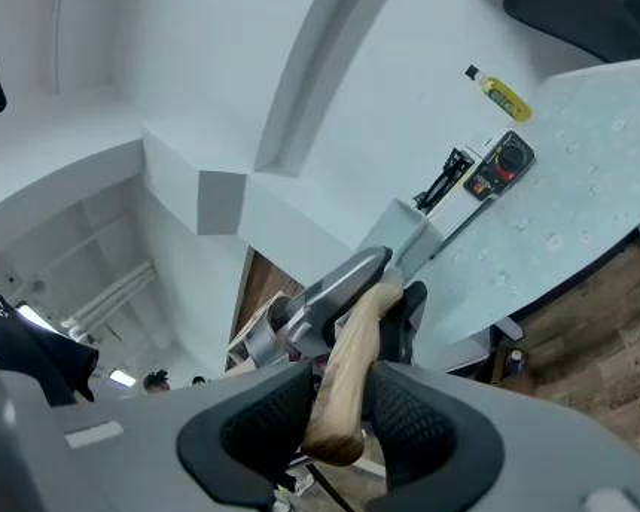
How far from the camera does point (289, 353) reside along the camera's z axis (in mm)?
171

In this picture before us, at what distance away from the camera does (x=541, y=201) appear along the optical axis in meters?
0.222

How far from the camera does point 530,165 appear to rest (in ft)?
0.930

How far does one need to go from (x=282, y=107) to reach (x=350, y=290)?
0.886 meters

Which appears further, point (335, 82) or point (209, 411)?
point (335, 82)

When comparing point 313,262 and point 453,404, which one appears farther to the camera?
point 313,262

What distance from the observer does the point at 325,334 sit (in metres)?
0.172

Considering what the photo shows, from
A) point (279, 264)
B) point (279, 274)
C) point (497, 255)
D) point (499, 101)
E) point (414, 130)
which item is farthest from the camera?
point (279, 274)

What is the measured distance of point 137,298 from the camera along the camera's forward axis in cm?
295.1

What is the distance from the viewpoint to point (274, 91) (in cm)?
69.3

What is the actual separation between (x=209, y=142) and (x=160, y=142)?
0.234 metres

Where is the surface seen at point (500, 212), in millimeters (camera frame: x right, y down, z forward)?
(306, -76, 312)

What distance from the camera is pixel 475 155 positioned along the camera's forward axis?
1.191ft

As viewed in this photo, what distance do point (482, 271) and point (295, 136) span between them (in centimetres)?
91.0

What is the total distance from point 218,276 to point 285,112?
1331 millimetres

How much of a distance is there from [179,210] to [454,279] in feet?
4.067

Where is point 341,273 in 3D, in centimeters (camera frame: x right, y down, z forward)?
(1.6, 1.3, 16.7)

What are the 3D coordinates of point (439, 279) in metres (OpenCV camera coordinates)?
(0.227, 0.044, 0.392)

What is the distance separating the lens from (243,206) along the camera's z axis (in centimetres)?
104.0

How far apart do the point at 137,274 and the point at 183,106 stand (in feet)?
7.892

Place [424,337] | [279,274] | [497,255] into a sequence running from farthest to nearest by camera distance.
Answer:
[279,274], [424,337], [497,255]

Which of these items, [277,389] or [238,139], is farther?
[238,139]

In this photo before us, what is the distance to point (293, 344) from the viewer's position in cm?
17.0
